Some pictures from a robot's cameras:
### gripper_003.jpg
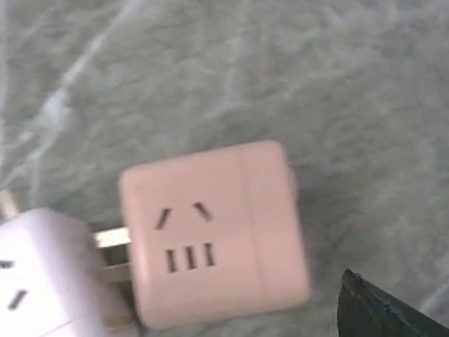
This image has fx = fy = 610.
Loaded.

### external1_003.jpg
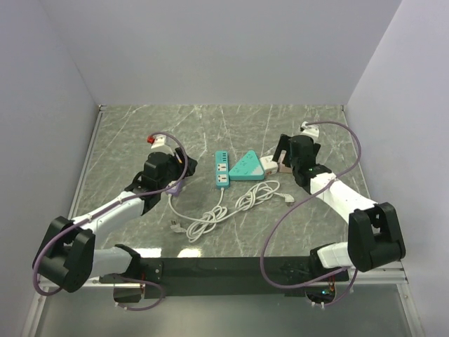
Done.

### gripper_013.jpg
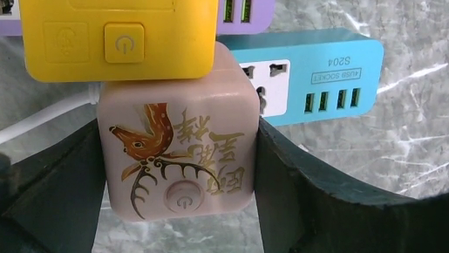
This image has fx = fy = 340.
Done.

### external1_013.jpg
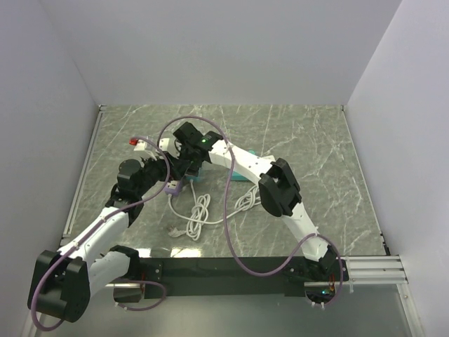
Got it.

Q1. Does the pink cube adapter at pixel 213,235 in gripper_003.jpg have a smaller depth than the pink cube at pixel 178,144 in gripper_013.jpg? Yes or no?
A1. no

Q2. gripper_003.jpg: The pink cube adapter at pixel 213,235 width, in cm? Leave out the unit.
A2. 5.6

